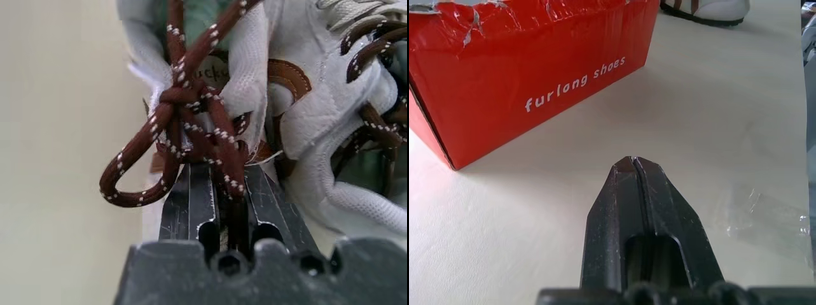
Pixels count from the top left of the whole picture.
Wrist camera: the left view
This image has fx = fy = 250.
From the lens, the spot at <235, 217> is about 71 millimeters away.
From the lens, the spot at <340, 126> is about 91 millimeters away.
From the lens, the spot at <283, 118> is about 100 millimeters away.
